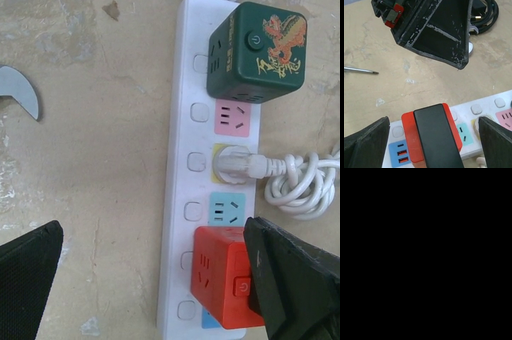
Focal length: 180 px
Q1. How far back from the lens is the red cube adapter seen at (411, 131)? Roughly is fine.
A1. 8 inches.

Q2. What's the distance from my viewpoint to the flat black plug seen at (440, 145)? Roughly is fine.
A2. 6 inches.

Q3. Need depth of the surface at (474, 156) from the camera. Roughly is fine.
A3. 11 inches.

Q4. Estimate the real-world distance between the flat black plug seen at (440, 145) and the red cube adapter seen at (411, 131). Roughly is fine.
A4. 2 inches.

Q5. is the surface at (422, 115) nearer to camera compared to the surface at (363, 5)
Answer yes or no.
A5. Yes.

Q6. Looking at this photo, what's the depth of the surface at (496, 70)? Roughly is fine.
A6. 14 inches.

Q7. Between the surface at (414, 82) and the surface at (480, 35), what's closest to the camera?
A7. The surface at (414, 82).

